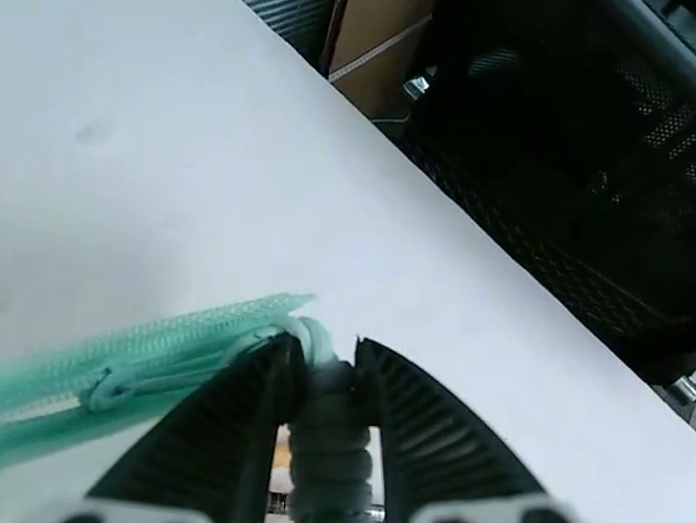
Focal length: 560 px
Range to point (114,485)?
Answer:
Roughly 85 mm from the viewpoint.
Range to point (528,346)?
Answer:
Roughly 450 mm from the viewpoint.
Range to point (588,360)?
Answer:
Roughly 465 mm from the viewpoint.
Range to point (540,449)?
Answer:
Roughly 403 mm from the viewpoint.
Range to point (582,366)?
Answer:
Roughly 458 mm from the viewpoint.
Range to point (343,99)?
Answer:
Roughly 534 mm from the viewpoint.
